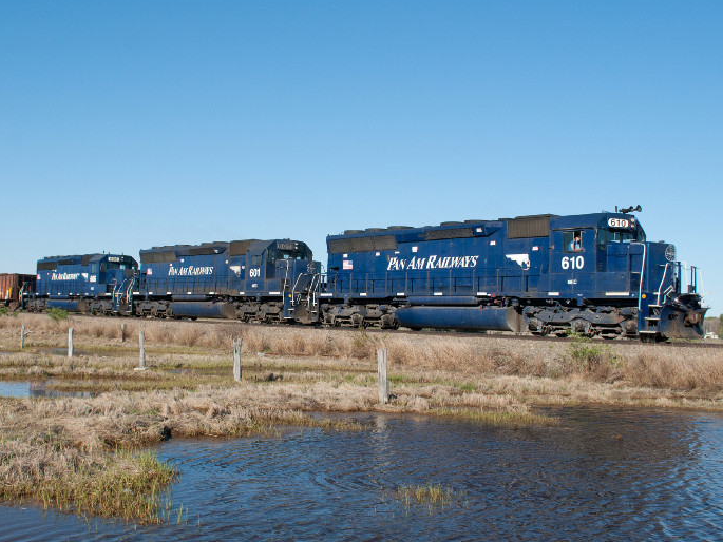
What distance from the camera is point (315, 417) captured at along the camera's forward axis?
16.8 m

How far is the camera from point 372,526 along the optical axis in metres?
8.97

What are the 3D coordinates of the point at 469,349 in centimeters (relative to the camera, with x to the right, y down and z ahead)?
(364, 269, 2605)

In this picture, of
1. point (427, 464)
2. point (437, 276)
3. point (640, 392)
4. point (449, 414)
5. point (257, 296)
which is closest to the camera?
point (427, 464)

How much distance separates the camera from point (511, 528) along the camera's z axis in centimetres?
912

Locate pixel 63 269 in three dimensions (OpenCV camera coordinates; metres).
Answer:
(-24.67, -0.12, 60.51)

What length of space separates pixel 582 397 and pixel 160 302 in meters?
37.3

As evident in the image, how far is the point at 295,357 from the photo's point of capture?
3058cm

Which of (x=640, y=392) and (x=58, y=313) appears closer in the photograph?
(x=640, y=392)

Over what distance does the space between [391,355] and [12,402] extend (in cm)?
1559

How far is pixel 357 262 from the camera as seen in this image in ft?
127

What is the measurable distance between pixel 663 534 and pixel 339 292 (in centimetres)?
3048

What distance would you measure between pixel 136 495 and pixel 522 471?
5.97 metres

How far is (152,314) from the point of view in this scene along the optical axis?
5271 cm

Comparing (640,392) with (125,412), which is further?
(640,392)

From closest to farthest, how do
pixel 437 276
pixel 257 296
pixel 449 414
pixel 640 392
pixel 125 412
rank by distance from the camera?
pixel 125 412 < pixel 449 414 < pixel 640 392 < pixel 437 276 < pixel 257 296

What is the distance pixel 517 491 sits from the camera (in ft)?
35.6

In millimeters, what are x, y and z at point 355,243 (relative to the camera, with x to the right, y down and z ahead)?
(-358, -1442, 38901)

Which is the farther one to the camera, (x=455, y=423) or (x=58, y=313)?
(x=58, y=313)

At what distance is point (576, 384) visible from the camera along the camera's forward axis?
21958 mm

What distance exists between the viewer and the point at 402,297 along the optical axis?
1418 inches

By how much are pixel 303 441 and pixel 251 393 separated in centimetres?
407

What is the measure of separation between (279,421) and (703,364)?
12.7 meters
